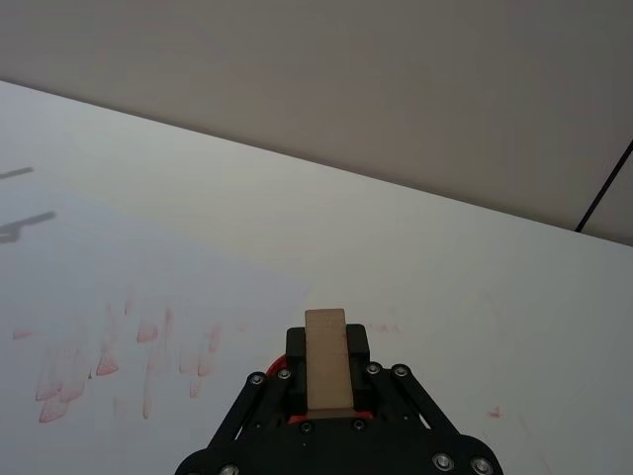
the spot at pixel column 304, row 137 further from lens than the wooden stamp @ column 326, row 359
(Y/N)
Y
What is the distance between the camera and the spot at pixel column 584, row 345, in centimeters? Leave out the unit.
28.3
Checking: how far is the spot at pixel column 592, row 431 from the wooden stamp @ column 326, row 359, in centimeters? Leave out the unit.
20.6
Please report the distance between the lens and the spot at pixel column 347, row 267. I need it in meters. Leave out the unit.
0.322
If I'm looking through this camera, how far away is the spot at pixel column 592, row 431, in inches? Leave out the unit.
9.5
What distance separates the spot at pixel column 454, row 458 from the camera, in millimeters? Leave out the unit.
97
